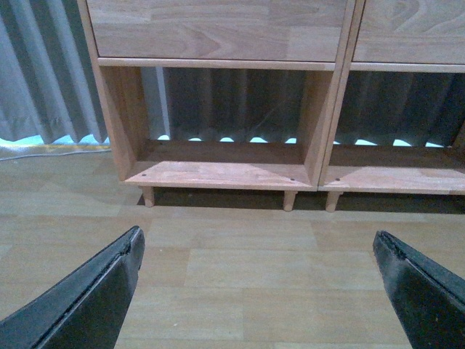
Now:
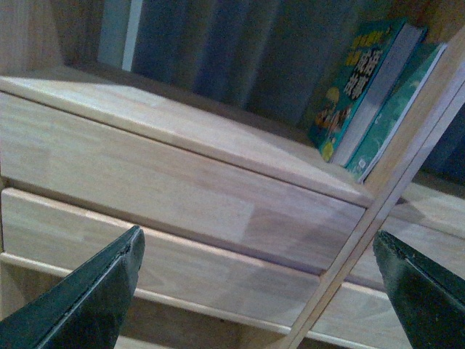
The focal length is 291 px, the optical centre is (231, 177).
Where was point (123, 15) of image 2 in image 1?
out of view
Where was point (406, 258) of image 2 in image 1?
on the gripper
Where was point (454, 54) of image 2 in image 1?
out of view
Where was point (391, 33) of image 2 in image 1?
out of view
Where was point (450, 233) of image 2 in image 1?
out of view
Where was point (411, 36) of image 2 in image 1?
out of view
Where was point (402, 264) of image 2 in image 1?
on the gripper
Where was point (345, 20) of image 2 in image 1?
out of view
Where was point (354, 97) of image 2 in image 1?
out of view
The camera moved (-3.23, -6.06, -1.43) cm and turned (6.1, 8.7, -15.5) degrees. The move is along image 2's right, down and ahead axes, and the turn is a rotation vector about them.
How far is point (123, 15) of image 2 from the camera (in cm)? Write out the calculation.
Same point in image 1: out of view, so can't triangulate
Estimated depth ~ 69.7 cm
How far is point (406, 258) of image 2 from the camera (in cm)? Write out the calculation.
Same point in image 1: it moves with the camera, so can't triangulate
Estimated depth ~ 8.4 cm
